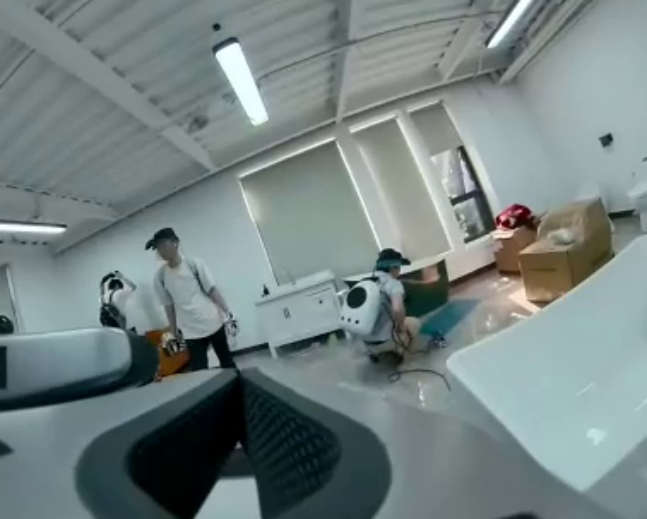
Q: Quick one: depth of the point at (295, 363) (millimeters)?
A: 2866 millimeters
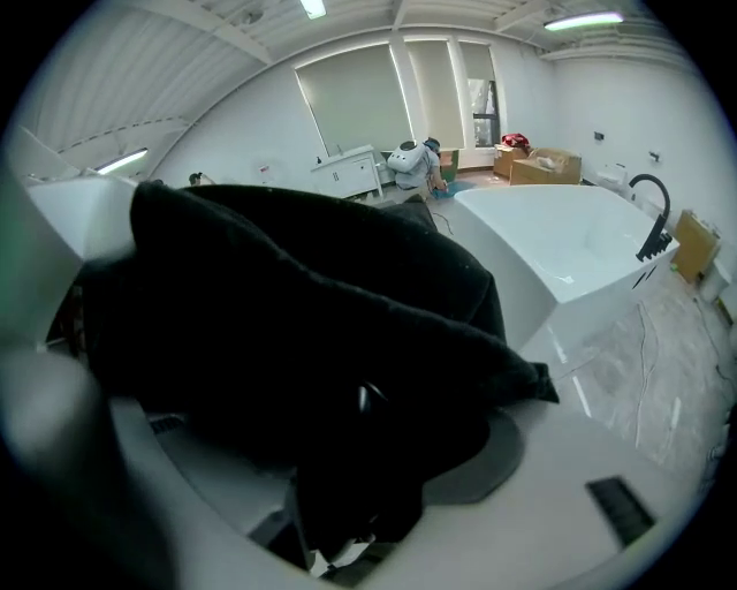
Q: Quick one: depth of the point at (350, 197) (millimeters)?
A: 2817 millimeters
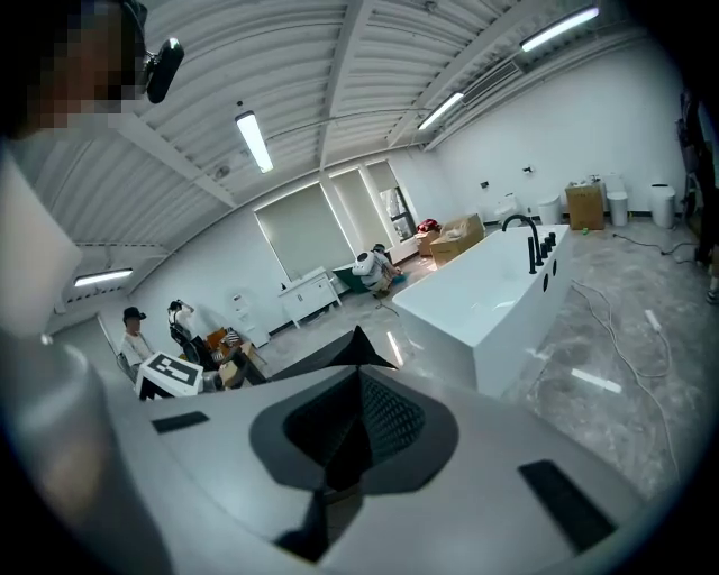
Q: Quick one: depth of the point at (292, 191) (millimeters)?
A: 3273 millimeters
